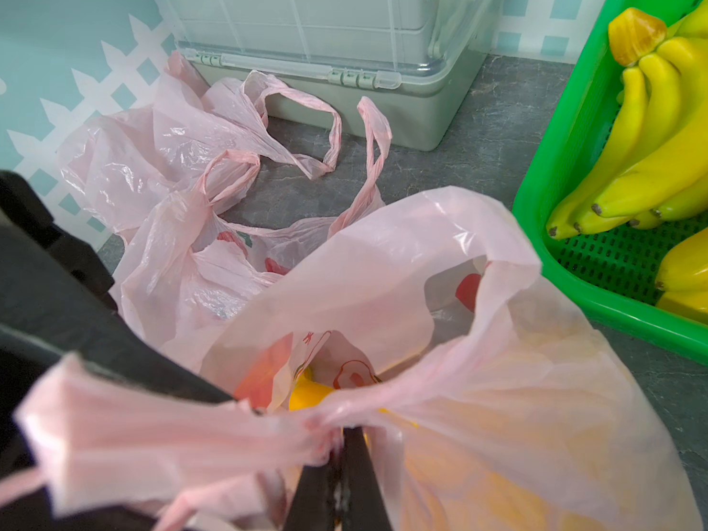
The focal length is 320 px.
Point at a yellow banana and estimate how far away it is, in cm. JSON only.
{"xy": [628, 124], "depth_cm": 29.8}
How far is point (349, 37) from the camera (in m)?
0.320
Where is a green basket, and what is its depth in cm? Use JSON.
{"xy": [603, 267], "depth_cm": 29.6}
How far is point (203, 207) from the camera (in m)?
0.429
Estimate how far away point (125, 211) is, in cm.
42.3
